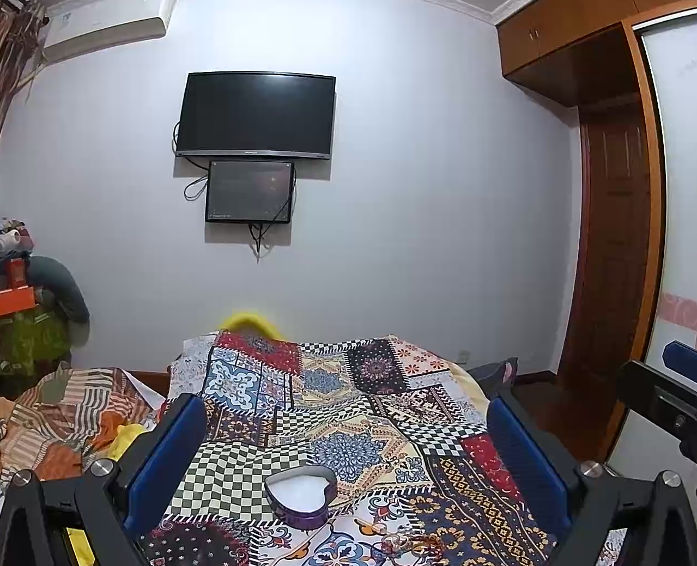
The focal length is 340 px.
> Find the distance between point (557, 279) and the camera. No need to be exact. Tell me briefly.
Roughly 2.0 m.
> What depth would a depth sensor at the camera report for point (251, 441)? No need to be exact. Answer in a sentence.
I'd say 0.5 m.
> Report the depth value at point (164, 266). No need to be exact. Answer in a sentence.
The depth is 1.4 m.
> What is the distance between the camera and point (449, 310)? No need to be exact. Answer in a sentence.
It's roughly 1.8 m from the lens.
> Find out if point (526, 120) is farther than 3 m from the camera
No
